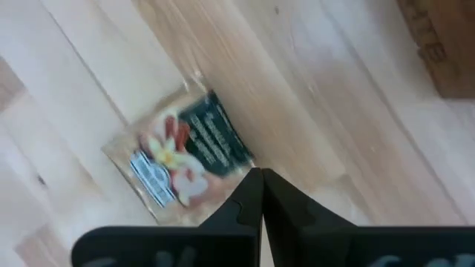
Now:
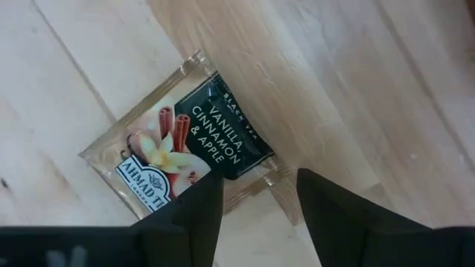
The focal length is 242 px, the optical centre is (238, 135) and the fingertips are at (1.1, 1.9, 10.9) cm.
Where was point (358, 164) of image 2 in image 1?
[328, 158]
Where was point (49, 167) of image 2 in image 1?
[78, 162]
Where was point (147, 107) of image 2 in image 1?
[155, 115]
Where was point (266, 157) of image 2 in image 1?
[248, 158]
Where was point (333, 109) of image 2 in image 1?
[306, 113]
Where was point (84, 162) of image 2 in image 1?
[105, 157]
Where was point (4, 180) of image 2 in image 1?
[39, 175]
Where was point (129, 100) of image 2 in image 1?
[139, 107]
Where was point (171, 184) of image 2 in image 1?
[171, 178]
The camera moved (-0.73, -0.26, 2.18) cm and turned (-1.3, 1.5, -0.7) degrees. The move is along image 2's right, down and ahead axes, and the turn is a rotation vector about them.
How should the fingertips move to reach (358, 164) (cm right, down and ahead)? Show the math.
Same point in image 1: (328, 158)
Lens distortion: small
With the camera's turn undone = (328, 158) rotated by (1.3, -1.5, 0.7) degrees = (320, 153)
Shift in x = 320 - 358 = -38 px
Pixels from centre = 320 - 238 = 82 px
Depth = (focal length * move right - pixels from centre * move ahead) / shift = (242 * (-0.73) - 82 * 2.18) / (-38) = (-176.66 - 178.76) / (-38) = -355.42 / (-38) = 9.4 cm
Right of the camera = (x - centre x) * depth / focal length = (358 - 238) * 9.4 / 242 = 4.7 cm
Down from the camera = (y - centre y) * depth / focal length = (164 - 135) * 9.4 / 242 = 1.1 cm
Offset = (right, down, depth) - fingertips = (4.7, 1.1, 9.4) - (1.1, 1.9, 10.9) = (3.6, -0.8, -1.5) cm
If I closed now, would that point be between the fingertips? maybe
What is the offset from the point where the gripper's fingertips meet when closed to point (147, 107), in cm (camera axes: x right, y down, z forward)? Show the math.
Same point in image 1: (155, 115)
Lens distortion: small
With the camera's turn undone = (155, 115) rotated by (1.3, -1.5, 0.7) degrees = (148, 108)
Shift in x = 148 - 147 = 1 px, too small to triangulate
Depth: about 9.6 cm
Right of the camera = (x - centre x) * depth / focal length = (147 - 238) * 9.6 / 242 = -3.6 cm
Down from the camera = (y - centre y) * depth / focal length = (107 - 135) * 9.6 / 242 = -1.1 cm
Offset = (right, down, depth) - fingertips = (-3.6, -1.1, 9.6) - (1.1, 1.9, 10.9) = (-4.7, -3.0, -1.3) cm
If I closed now, would that point be between the fingertips? no
